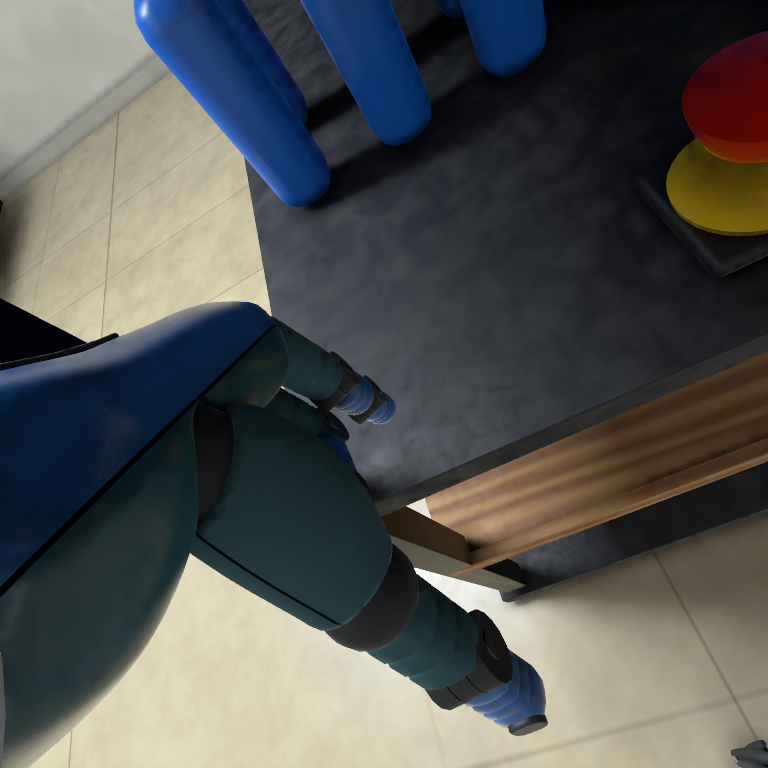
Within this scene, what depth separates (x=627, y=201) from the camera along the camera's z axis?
0.462 m

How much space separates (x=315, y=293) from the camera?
0.599m

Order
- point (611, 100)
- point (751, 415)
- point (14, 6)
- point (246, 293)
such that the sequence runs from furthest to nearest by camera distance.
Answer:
point (14, 6)
point (246, 293)
point (751, 415)
point (611, 100)

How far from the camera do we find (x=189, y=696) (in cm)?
142.9

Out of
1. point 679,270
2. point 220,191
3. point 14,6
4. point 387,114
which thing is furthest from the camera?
point 14,6

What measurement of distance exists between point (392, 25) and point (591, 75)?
22.6 cm

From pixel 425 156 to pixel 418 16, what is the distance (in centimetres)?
30.9

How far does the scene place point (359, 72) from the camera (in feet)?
1.766

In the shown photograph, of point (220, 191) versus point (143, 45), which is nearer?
point (220, 191)

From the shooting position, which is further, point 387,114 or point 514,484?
point 514,484

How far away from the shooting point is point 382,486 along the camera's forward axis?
45.3cm

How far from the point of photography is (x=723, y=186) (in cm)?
39.4

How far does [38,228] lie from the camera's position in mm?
3387

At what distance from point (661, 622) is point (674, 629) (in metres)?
0.025

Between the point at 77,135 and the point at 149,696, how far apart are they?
3880 mm

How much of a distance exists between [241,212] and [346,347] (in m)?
2.071

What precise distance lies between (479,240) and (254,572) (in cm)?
48.9

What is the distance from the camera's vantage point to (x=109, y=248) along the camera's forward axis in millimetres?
2801

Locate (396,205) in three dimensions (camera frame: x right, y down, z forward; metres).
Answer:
(0.015, -0.217, 0.600)

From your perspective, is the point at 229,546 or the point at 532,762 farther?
the point at 532,762

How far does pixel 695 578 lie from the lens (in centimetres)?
102.8

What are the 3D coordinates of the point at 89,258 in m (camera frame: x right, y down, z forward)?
(-1.706, -0.727, 2.860)

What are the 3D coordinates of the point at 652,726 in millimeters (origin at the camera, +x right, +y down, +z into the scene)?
(524, 668, 963)
